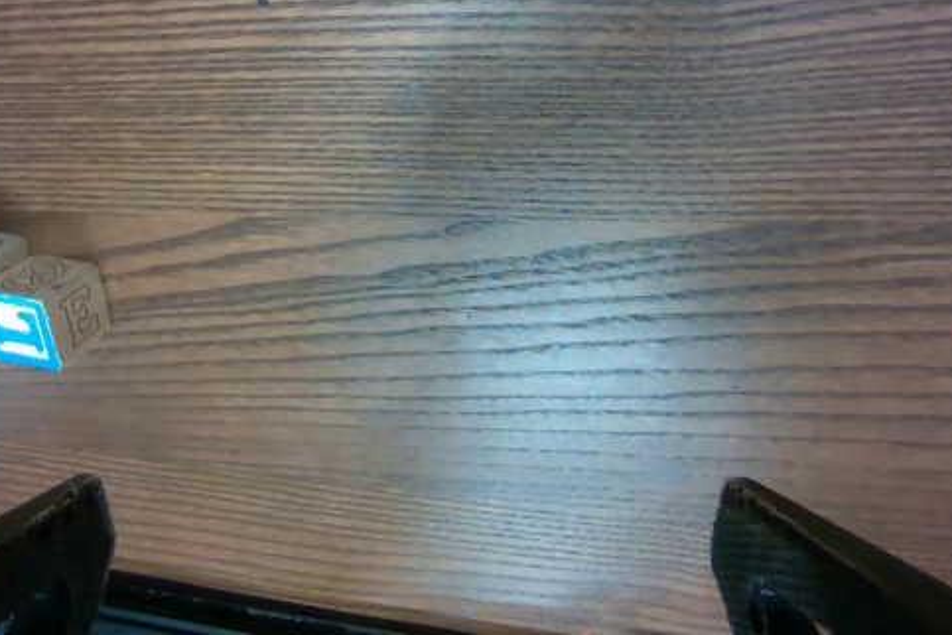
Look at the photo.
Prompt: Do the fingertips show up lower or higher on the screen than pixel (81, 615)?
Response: higher

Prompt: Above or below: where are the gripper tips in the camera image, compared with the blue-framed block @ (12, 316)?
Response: below

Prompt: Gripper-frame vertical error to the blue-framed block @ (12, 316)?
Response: 3 centimeters down

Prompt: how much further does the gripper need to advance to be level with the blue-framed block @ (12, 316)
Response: ~13 centimeters

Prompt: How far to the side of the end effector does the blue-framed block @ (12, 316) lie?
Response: 14 centimeters to the left

